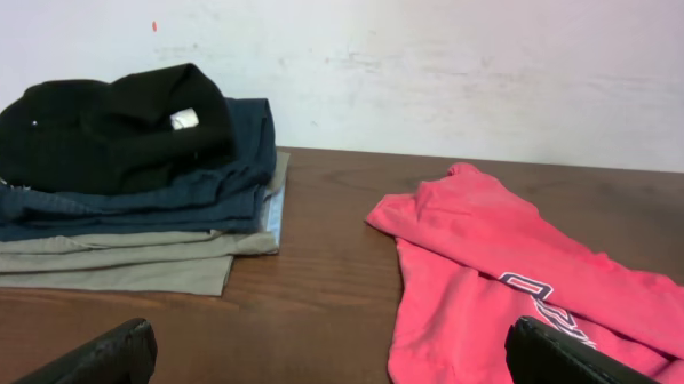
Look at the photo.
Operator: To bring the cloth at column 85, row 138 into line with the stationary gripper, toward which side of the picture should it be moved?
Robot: right
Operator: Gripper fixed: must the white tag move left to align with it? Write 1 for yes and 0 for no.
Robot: 0
